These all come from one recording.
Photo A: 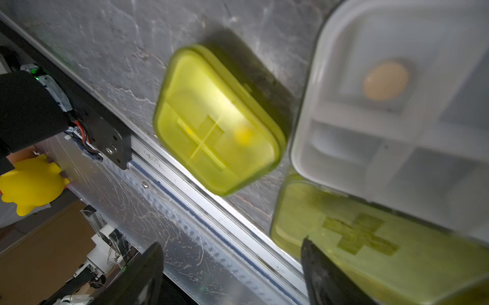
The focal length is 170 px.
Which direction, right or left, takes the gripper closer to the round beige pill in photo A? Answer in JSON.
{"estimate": "right"}
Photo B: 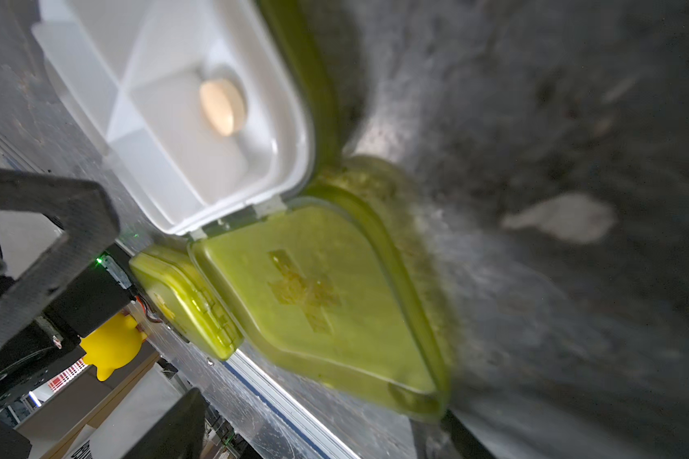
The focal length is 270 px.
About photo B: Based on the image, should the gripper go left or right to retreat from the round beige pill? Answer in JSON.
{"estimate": "right"}
